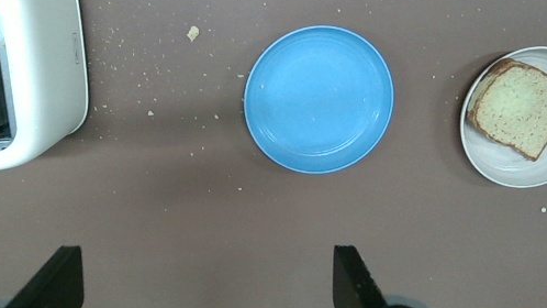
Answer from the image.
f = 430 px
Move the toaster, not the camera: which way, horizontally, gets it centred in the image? Right.
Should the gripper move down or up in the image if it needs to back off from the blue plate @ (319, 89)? Down.
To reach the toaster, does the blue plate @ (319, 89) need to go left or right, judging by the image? Left.
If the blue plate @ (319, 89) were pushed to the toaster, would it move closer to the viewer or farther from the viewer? Closer.
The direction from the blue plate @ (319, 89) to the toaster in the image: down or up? Up.
